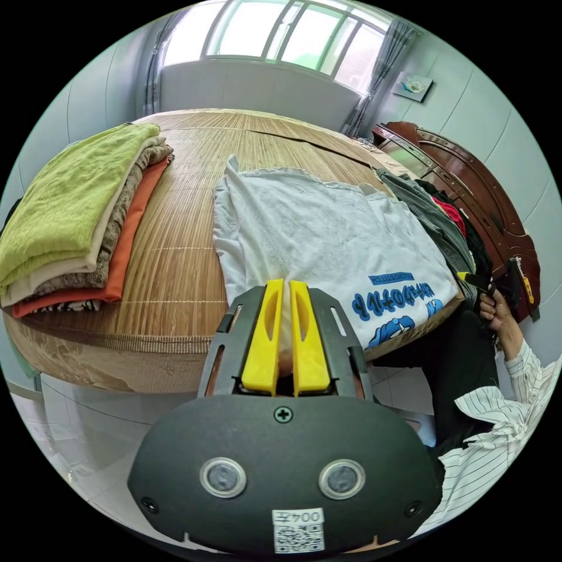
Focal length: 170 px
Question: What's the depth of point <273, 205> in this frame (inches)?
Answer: Roughly 11.9 inches.

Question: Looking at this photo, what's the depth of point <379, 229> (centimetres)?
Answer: Roughly 41.5 centimetres.

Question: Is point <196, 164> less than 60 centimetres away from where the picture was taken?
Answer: Yes.

